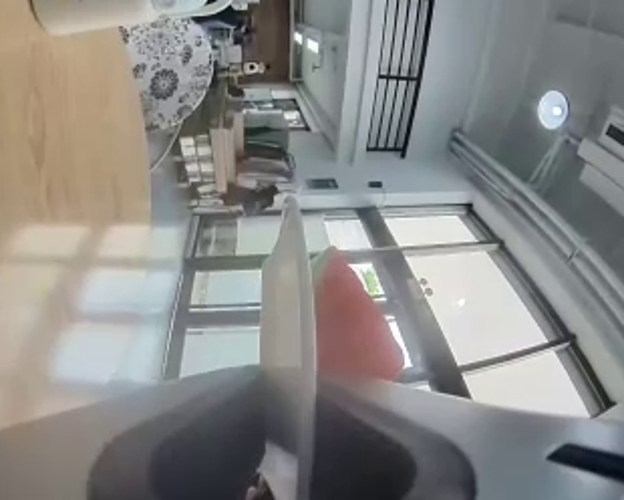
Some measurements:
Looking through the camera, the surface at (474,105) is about 4.48 meters away.
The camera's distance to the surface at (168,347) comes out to 2.70 meters.
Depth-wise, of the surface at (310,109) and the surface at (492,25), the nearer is the surface at (492,25).
